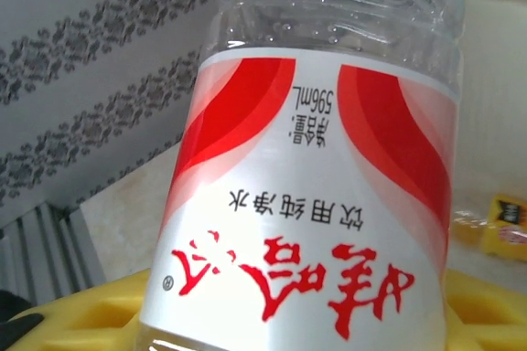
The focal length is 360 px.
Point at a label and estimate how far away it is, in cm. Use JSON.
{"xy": [304, 239], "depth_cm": 5.1}
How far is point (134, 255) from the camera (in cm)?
47.3
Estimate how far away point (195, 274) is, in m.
0.06
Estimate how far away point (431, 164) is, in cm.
6.1
